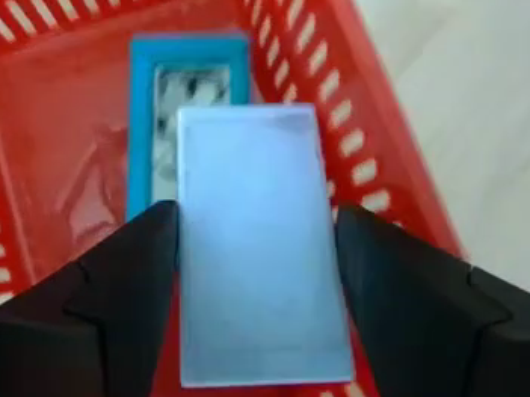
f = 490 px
Q: Tell me the distance between the camera and the pale-blue rectangle @ (251, 184).
A: 10.5 centimeters
Q: The pale-blue rectangle @ (251, 184): lateral and vertical shift needed to align the TCP?
A: left by 0.1 centimeters and up by 1.0 centimeters
